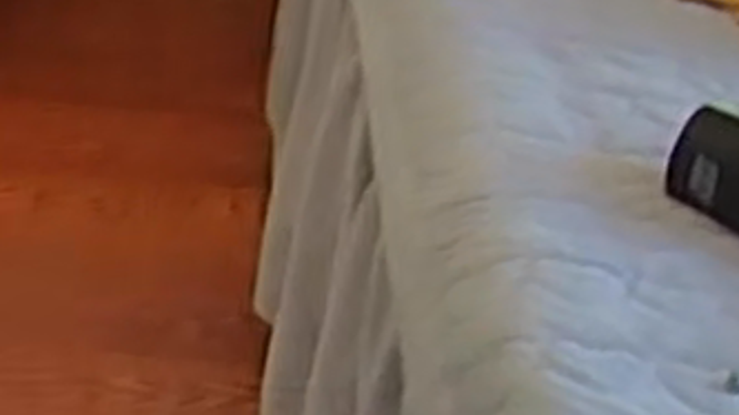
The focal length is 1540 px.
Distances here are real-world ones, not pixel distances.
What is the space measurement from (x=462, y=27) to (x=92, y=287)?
0.552 metres

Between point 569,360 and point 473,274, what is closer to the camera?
point 569,360

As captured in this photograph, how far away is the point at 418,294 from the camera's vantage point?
0.709 m

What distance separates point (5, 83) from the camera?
5.431 feet

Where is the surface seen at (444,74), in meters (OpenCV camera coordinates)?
(0.043, -0.077, 0.893)

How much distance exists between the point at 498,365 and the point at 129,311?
2.547 feet

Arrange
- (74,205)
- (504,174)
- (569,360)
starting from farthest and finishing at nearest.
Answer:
(74,205) > (504,174) > (569,360)

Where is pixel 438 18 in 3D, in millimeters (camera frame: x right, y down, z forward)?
(43, -119, 981)

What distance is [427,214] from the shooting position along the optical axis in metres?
0.746

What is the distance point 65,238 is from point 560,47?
2.199 ft

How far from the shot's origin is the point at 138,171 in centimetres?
153.1

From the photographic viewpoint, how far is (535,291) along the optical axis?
646 mm

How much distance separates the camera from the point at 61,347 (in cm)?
130.0

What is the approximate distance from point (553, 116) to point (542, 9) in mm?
177

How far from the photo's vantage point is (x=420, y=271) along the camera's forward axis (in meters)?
0.715

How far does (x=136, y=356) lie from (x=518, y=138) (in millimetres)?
577

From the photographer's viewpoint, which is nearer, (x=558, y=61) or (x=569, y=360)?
(x=569, y=360)

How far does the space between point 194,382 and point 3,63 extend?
58.7 centimetres

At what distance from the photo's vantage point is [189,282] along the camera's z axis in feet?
4.519

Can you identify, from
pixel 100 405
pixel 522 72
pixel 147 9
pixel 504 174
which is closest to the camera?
pixel 504 174

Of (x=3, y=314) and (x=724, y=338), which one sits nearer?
(x=724, y=338)

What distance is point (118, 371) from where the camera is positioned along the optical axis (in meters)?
1.263

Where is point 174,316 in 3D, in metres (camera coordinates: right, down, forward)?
(-0.171, 0.095, 1.337)
